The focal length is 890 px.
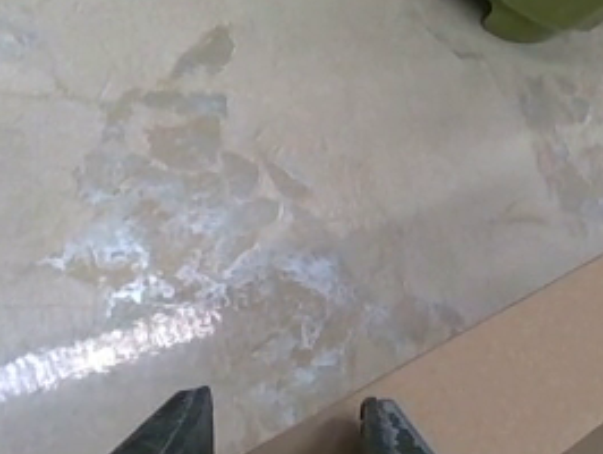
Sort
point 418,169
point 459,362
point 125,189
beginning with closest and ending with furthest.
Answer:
point 459,362 → point 125,189 → point 418,169

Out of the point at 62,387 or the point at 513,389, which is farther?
the point at 62,387

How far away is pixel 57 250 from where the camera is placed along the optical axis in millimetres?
271

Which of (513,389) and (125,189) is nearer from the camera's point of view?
(513,389)

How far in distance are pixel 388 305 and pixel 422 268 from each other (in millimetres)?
24

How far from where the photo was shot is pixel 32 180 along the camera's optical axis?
0.903ft

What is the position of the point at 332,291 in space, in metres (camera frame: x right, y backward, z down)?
(0.011, -0.318, 0.023)

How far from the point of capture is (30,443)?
0.813 feet

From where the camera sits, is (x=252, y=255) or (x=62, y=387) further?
(x=252, y=255)

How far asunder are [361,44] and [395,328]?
120 mm

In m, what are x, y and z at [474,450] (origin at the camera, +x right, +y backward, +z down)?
(0.031, -0.156, 0.040)

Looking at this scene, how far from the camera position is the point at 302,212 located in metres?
0.323

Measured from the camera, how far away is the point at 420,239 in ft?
1.140

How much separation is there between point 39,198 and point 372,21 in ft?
0.553

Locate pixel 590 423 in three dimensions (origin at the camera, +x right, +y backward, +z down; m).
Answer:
(0.057, -0.170, 0.039)

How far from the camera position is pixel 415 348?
328mm

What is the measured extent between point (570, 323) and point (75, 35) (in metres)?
0.196

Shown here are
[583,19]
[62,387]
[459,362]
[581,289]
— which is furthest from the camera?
[583,19]

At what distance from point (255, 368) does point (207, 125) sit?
8.7 centimetres

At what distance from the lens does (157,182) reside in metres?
0.296

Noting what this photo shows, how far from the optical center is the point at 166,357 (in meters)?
0.277

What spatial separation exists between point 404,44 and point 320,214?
9.8 cm

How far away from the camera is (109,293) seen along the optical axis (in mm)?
275
